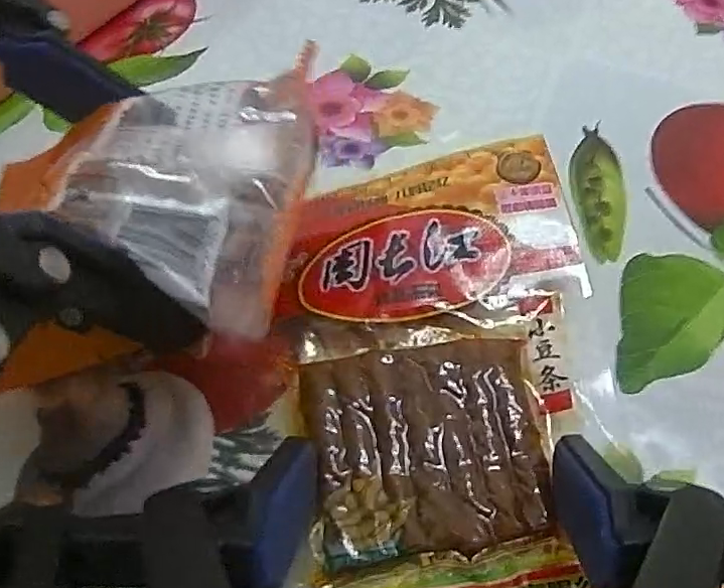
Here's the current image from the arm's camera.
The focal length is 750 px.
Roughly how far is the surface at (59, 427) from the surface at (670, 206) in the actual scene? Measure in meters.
0.194 m.
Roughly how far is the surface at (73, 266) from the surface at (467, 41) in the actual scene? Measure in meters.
0.194 m.
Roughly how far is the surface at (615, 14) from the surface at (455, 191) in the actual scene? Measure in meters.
0.140 m.
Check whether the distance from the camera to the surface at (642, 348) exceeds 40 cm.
No.
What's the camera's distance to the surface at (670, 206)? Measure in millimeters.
222 mm.
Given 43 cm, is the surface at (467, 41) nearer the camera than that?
Yes.
